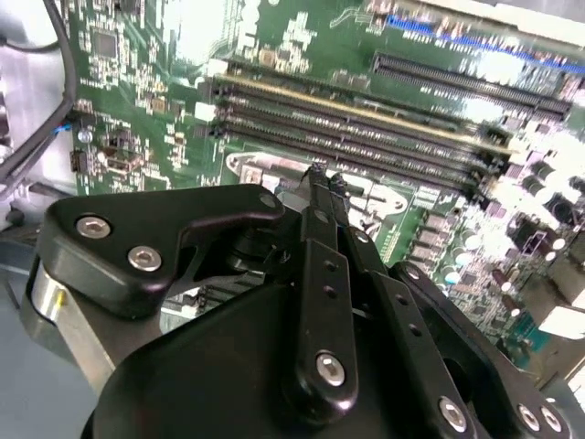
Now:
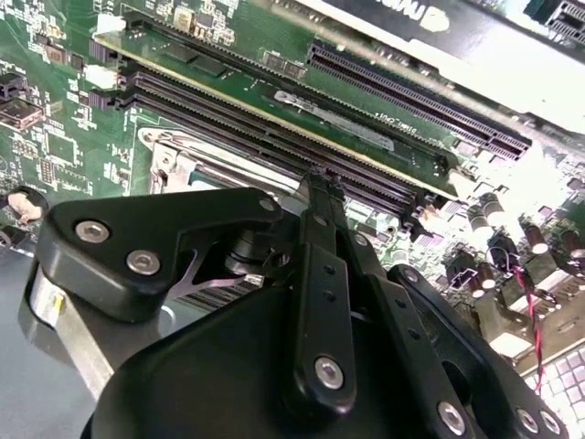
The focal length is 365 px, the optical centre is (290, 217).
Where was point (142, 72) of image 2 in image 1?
[233, 105]
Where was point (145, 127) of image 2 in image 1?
[232, 154]
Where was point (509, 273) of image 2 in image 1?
[577, 225]
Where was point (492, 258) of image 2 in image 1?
[556, 219]
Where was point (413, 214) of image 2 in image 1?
[479, 186]
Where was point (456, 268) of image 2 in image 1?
[524, 235]
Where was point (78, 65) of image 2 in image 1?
[176, 111]
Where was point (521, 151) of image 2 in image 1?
[564, 113]
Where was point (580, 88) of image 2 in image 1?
out of view
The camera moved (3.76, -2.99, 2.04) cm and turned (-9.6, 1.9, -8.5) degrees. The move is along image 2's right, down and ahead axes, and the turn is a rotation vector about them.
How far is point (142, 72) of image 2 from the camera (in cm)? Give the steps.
In image 1: (233, 105)
Lens distortion: small
Corrected for the turn = (233, 105) rotated by (9.6, -1.9, 8.5) degrees = (239, 24)
Parallax in x = 239 − 142 = 97 px
Pixels from centre = 239 − 290 = -51 px
Depth = (focal length × move right − pixels from centre × move ahead) / parallax = (365 × 3.76 − (-51) × 2.04) / 97 = (1372.4 − (-104.04)) / 97 = 1476.44 / 97 = 15.2 cm
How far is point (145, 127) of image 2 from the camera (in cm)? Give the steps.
In image 1: (232, 154)
Lens distortion: small
Corrected for the turn = (232, 154) rotated by (9.6, -1.9, 8.5) degrees = (232, 79)
Parallax in x = 232 − 145 = 87 px
Pixels from centre = 232 − 290 = -58 px
Depth = (focal length × move right − pixels from centre × move ahead) / parallax = (365 × 3.76 − (-58) × 2.04) / 87 = (1372.4 − (-118.32)) / 87 = 1490.72 / 87 = 17.1 cm
